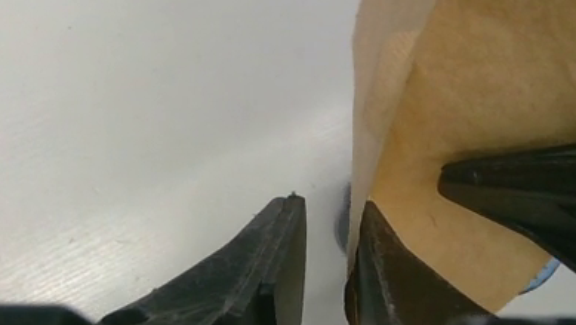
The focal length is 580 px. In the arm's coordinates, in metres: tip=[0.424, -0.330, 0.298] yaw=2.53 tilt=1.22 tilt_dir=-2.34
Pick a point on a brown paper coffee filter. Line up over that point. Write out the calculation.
Brown paper coffee filter: pixel (483, 51)
Going straight down, the gripper lands at: (189, 274)
Offset right in the picture ~ 0.022 m
Offset up in the picture ~ 0.030 m
Picture right, in the arm's axes = (cos(yaw), sin(yaw)) = (cos(2.53), sin(2.53)) = (-0.819, 0.574)
Picture up, in the arm's axes = (-sin(yaw), cos(yaw)) = (-0.574, -0.819)
Move = offset right * picture right + offset up * picture up = 0.022 * (-0.819, 0.574) + 0.030 * (-0.574, -0.819) = (-0.035, -0.012) m
Goal = tip + move = (0.424, -0.330) + (-0.035, -0.012) = (0.389, -0.342) m
Distance to move = sqrt((-0.035)**2 + (-0.012)**2) = 0.037 m
Lined up before the move (within 0.02 m)? 0.037 >= 0.02, so no
